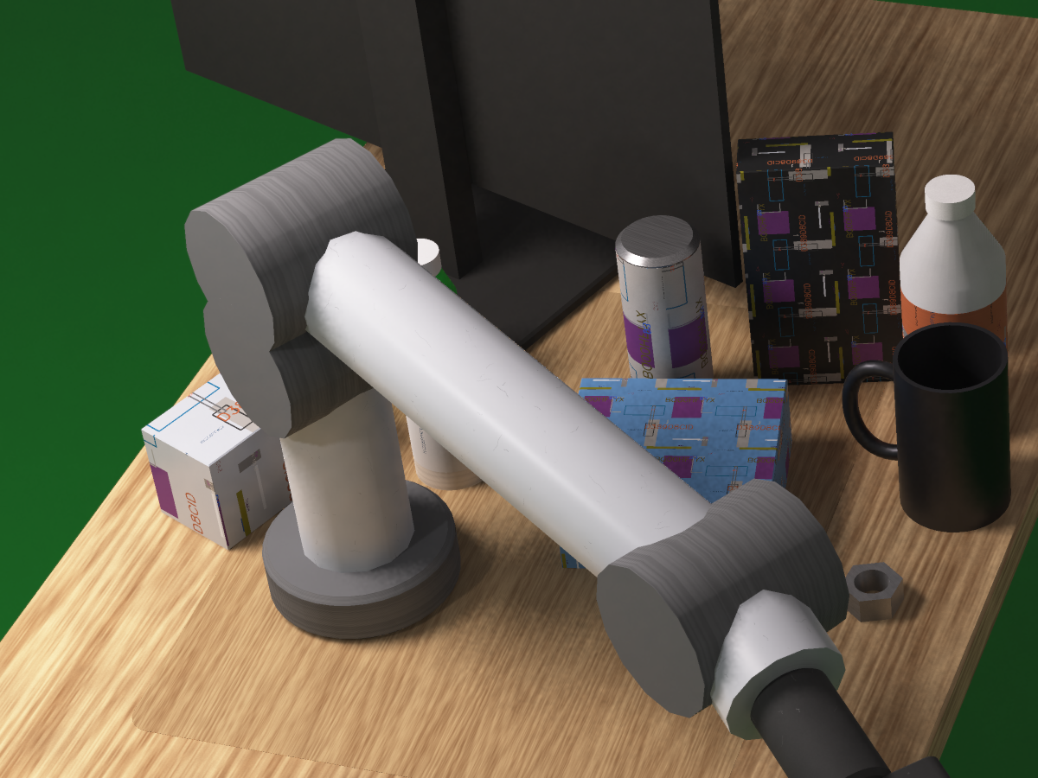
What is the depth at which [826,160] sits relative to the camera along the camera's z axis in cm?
193.7

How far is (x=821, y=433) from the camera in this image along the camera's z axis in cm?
200.0

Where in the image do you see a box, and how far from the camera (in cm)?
[820, 254], 197.2 cm

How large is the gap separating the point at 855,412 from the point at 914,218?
28.3cm

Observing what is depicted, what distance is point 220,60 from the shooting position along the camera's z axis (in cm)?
225.1

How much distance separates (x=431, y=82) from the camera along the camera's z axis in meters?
2.06

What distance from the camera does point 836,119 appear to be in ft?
7.46

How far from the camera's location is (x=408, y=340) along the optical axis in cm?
171.3

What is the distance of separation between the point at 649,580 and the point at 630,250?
0.38 m

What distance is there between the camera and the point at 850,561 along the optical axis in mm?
1903

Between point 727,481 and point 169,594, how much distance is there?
0.35 m

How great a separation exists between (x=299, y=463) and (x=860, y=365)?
1.131ft

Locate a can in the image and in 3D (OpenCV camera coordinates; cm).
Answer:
(663, 299), at (9.0, -5.6, 195.5)

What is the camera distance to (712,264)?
2.01 meters

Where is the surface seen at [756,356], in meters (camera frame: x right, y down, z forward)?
(0.153, -0.021, 2.028)

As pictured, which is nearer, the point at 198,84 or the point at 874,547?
the point at 874,547

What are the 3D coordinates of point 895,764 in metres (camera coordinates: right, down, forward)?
(0.212, 0.211, 1.767)

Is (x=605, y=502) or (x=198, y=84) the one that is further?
(x=198, y=84)
